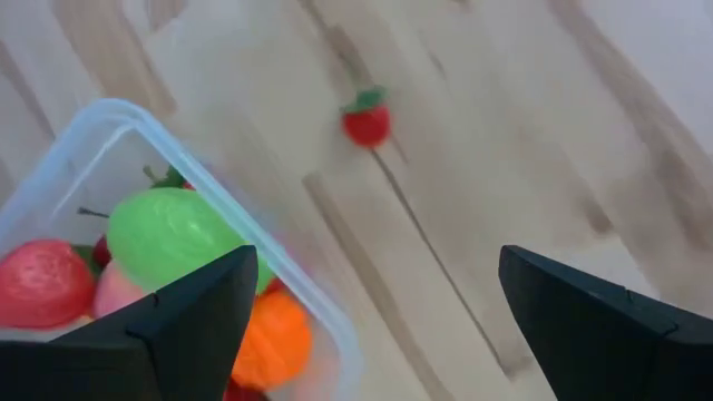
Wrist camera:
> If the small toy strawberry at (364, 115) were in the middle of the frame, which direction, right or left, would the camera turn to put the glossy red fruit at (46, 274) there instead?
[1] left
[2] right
[1] left
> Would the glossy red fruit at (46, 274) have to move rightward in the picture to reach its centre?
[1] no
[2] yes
[2] yes
